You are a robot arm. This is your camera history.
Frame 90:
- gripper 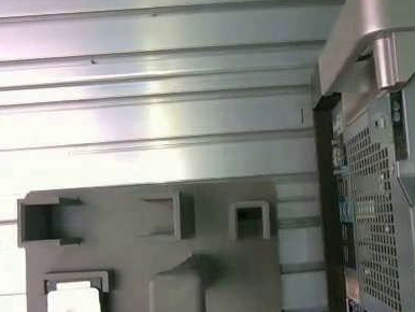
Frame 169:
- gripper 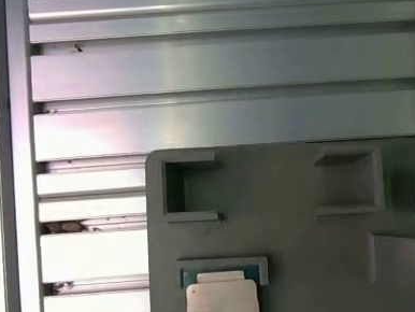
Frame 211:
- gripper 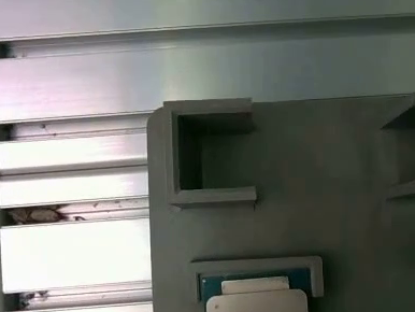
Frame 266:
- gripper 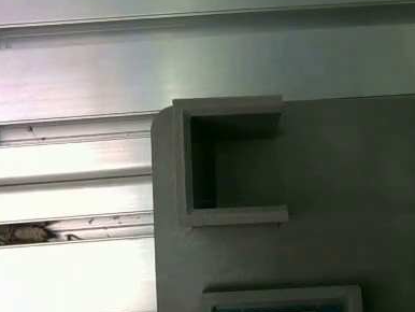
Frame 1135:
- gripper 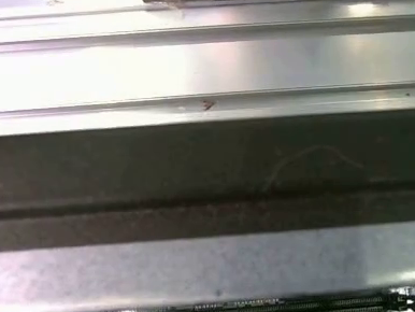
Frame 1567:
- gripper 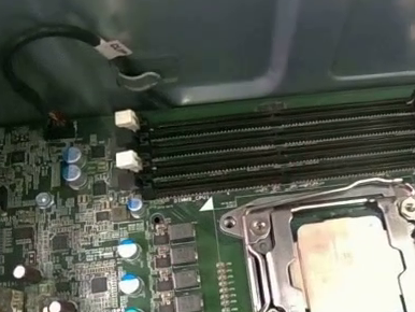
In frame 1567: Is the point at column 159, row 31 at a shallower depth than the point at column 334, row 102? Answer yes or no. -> Yes
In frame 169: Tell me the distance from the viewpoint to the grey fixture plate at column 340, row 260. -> About 26.1 cm.
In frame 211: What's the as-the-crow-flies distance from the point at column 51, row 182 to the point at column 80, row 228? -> Approximately 2.6 cm.
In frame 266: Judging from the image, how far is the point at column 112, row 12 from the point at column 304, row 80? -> Somewhere around 8.3 cm.
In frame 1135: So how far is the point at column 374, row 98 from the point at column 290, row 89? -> Best guess: 4.6 cm.
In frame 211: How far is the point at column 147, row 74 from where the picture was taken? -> 21.0 cm, roughly.
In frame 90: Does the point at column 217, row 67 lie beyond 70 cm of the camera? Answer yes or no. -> No
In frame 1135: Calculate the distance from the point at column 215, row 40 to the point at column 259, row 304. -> I'd say 14.5 cm.
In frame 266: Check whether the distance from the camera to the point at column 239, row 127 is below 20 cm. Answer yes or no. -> Yes
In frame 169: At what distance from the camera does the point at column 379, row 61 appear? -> I'd estimate 28.3 cm.
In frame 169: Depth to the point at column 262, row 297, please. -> Looks like 26.2 cm.
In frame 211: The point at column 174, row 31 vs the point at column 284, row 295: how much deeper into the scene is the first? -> About 4.2 cm further away.
